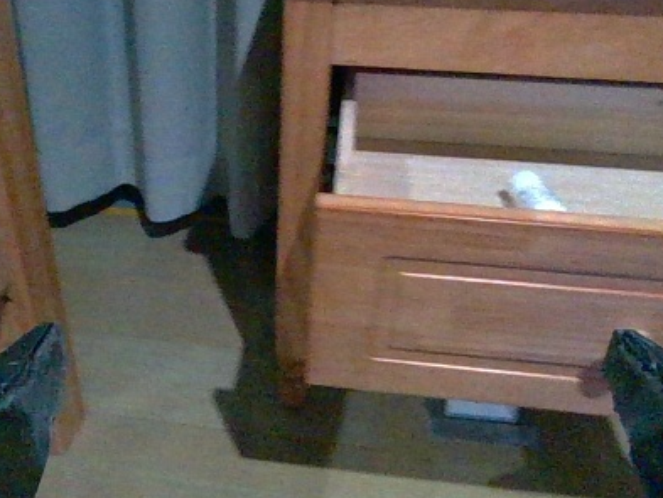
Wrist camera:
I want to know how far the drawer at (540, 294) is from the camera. Approx. 41.2 cm.
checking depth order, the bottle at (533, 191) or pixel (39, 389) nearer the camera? Pixel (39, 389).
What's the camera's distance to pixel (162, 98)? Approx. 86.9 cm.
